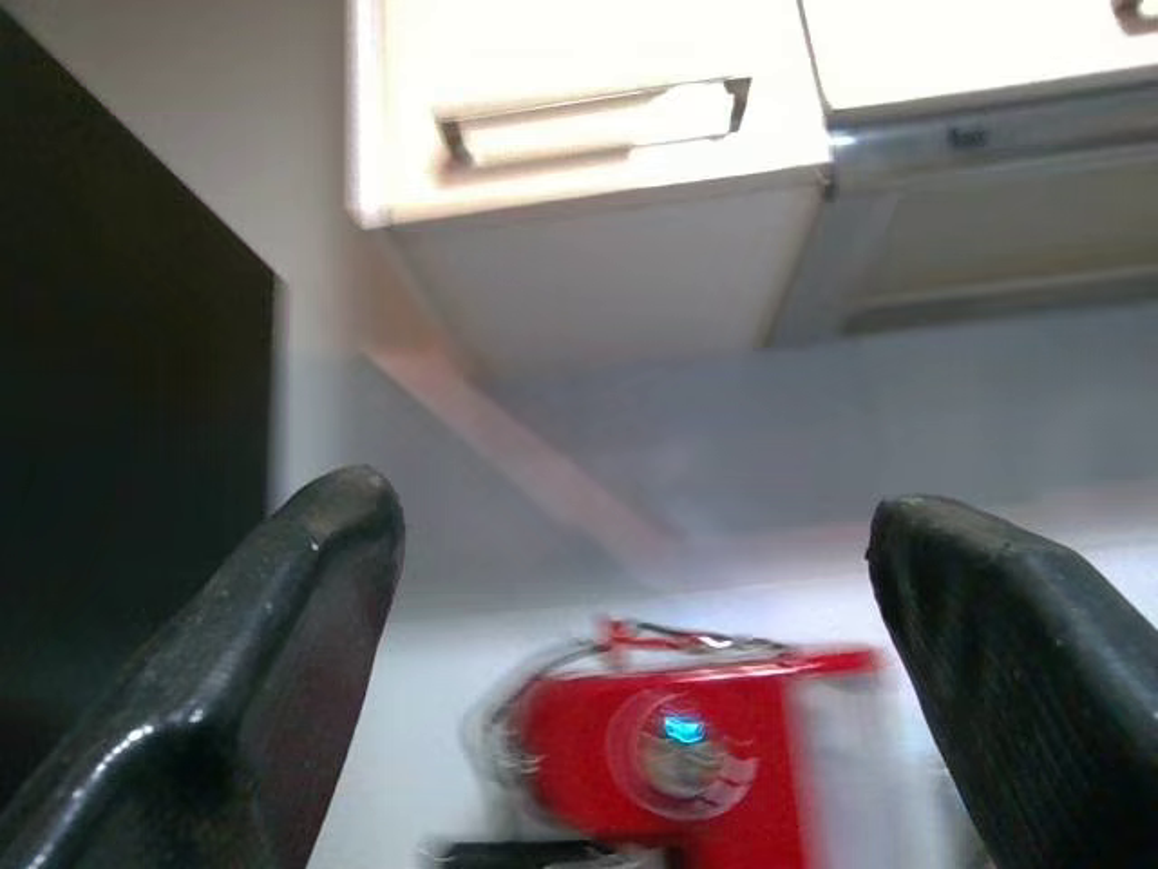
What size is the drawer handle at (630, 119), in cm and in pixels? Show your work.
Real span ≈ 20.2 cm
Endpoints: (445, 145), (746, 104)
Span in the image = √((746 - 445)² + (145 - 104)²) = 304 px
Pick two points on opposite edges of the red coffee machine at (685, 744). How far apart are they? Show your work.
Real span ≈ 25.9 cm
Endpoints: (503, 744), (880, 744)
Span in the image = 880 - 503 = 377 px
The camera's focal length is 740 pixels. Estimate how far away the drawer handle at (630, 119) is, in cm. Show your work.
Depth = focal length × real span / span in the image = 740 × 20.2 / 304 = 49.2 cm
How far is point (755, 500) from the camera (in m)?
0.819
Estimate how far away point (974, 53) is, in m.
0.491
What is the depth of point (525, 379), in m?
0.843
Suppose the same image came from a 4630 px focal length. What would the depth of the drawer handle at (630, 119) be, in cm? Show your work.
Depth = focal length × real span / span in the image = 4630 × 20.2 / 304 = 307.7 cm
